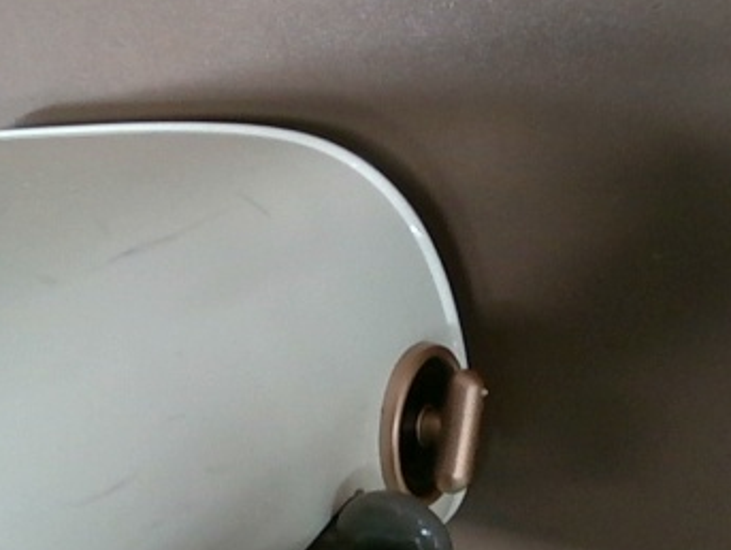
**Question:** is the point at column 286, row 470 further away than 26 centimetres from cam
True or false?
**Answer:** false

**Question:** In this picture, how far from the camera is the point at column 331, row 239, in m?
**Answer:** 0.188 metres

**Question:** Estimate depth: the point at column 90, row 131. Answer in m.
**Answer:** 0.232 metres

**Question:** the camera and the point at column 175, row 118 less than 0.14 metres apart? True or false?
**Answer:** false

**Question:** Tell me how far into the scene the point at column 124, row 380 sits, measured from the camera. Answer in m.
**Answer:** 0.145 metres

